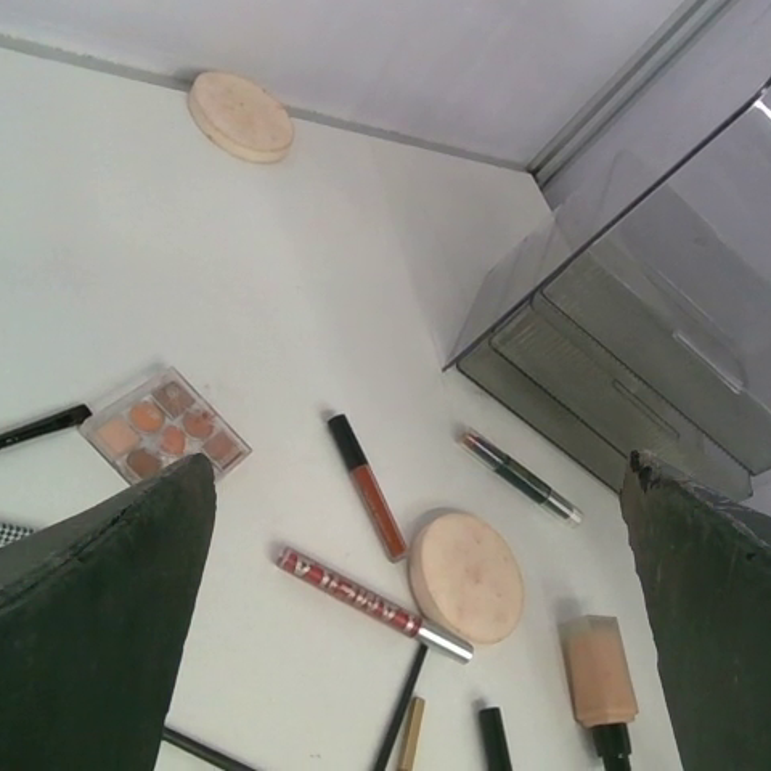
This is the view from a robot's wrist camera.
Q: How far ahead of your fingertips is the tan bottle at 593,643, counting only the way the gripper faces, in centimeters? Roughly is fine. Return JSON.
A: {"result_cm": 8}
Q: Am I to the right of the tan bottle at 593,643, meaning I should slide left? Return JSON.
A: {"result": false}
